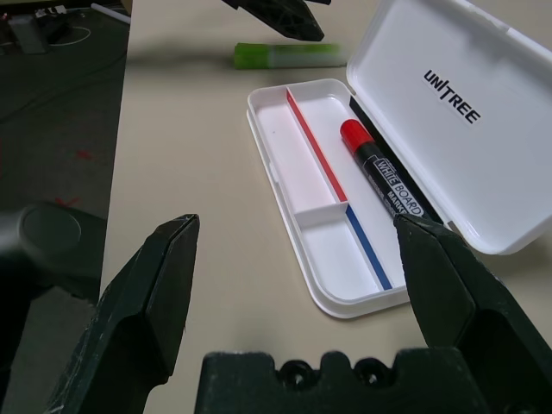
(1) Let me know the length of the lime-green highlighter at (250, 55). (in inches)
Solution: 4.3 inches
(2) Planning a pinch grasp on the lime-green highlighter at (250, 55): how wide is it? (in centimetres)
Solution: 2.2 centimetres
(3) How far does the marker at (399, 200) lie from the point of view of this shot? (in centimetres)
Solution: 20.4 centimetres
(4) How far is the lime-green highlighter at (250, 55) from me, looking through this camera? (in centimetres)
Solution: 32.5 centimetres
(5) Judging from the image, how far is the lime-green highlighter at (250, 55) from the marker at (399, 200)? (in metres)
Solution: 0.210 metres
